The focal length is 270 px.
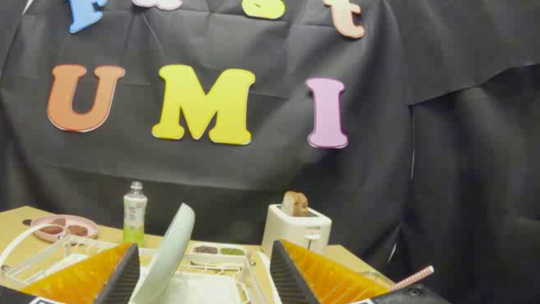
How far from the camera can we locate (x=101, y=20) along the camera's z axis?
805 mm

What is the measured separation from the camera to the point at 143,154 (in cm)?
84.8

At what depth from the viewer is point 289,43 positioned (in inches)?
40.01

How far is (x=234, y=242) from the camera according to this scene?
0.902 m

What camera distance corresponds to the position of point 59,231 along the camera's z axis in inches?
20.70

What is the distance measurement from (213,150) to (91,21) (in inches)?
32.18

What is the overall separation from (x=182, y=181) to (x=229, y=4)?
2.808ft

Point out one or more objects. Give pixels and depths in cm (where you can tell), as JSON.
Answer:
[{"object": "white toaster", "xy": [298, 228], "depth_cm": 60.3}, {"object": "small bottle", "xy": [135, 214], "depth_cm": 58.6}, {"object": "pink dish", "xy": [63, 226], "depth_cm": 55.8}, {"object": "pale green plate", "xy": [168, 255]}, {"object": "pink striped straw", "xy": [414, 277]}]

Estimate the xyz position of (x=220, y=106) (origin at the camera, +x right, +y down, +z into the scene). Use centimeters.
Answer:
(-17.3, -18.5, 93.0)

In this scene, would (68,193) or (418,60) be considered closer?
(68,193)

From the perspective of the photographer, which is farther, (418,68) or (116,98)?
(418,68)

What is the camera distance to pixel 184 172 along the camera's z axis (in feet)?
2.888

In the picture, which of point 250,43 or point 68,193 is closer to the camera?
point 68,193

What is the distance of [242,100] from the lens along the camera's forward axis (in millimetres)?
951

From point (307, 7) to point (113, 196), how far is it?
1231mm

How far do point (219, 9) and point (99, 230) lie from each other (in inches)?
41.99

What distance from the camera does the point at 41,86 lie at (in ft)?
2.363

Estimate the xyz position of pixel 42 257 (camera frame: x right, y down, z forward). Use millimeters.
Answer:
(-368, 219, 291)
